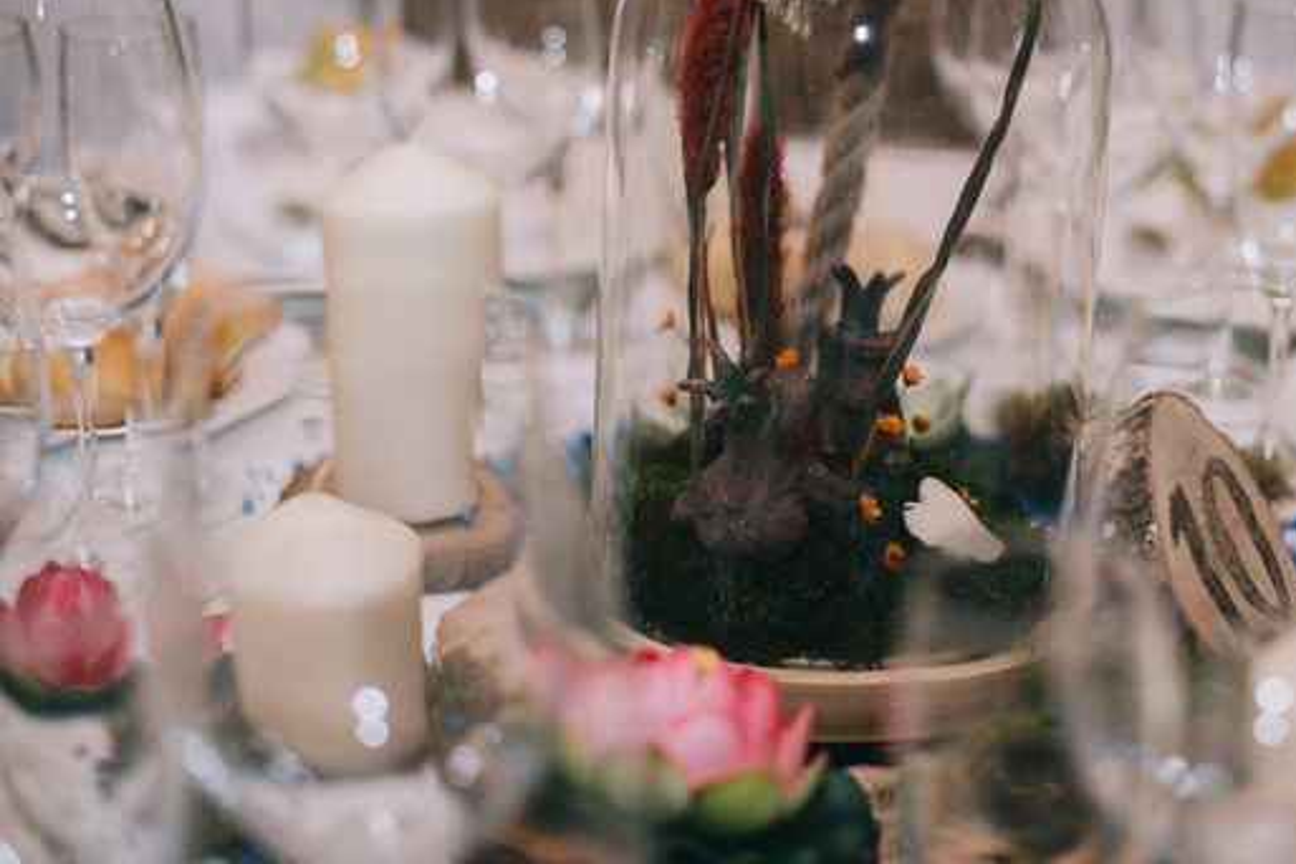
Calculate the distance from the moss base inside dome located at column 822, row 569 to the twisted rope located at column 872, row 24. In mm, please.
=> Around 190 mm.
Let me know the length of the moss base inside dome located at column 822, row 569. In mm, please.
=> Around 136 mm.
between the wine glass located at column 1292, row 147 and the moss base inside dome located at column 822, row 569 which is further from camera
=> The wine glass.
